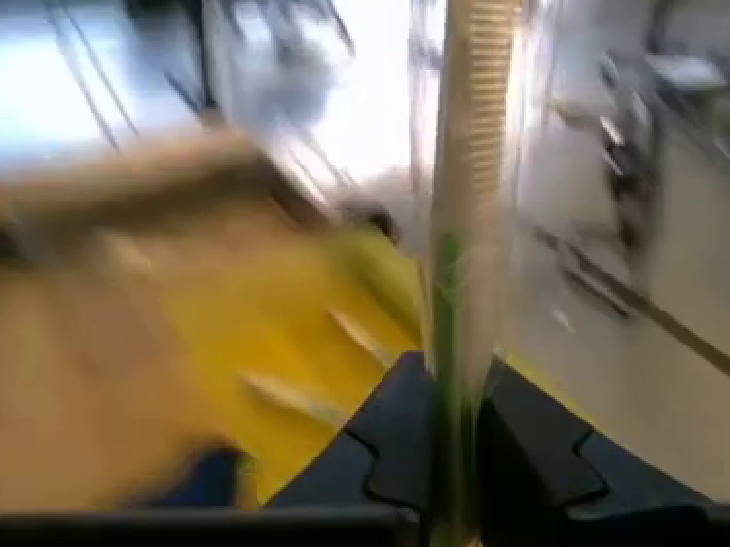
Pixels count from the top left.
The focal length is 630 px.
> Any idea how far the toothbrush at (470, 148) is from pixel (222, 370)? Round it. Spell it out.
forty-four centimetres
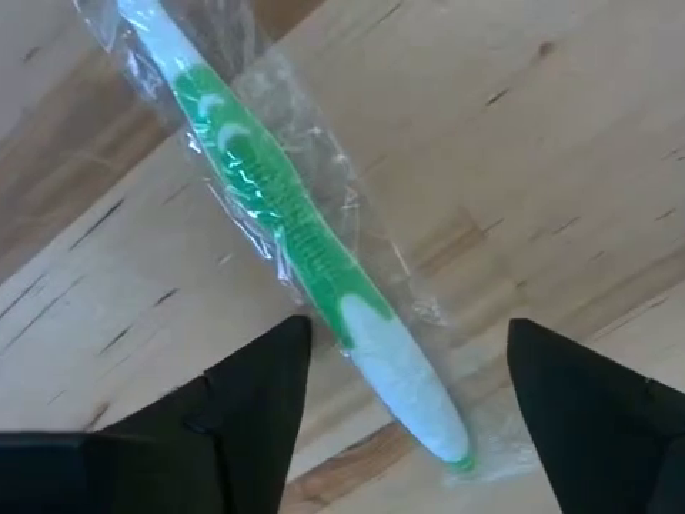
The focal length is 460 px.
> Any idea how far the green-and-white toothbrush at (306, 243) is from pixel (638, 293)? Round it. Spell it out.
eight centimetres
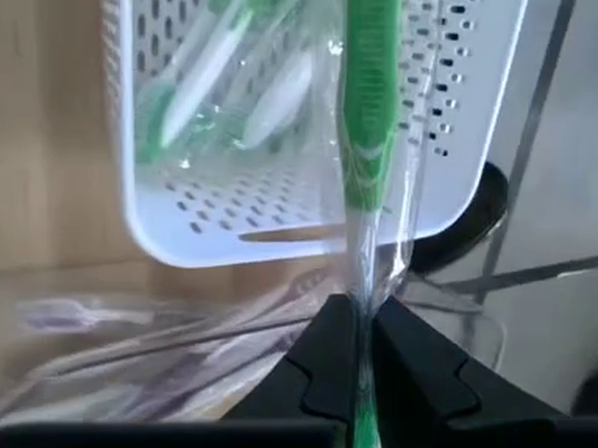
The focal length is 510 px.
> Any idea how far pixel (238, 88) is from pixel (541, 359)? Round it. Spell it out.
two hundred sixty-nine centimetres
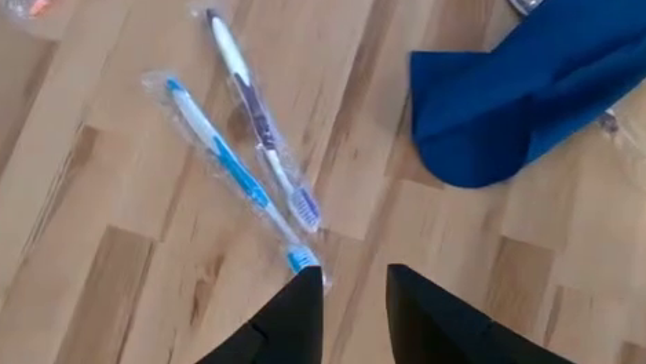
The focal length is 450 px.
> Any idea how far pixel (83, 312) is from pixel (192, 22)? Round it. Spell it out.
twenty-two centimetres
